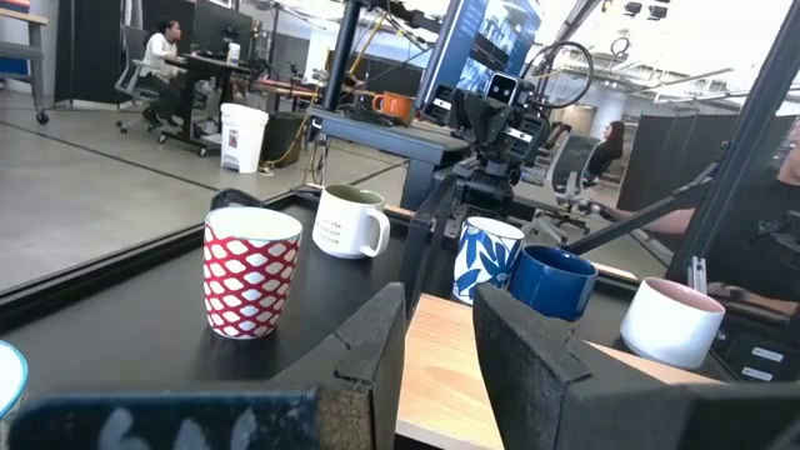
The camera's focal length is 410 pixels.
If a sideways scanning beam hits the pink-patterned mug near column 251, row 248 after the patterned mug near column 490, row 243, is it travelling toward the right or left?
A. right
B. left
B
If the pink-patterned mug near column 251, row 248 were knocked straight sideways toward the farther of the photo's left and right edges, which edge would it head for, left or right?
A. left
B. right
B
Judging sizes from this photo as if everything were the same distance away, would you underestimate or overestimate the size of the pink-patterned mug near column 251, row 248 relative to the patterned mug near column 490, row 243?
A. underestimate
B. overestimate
B
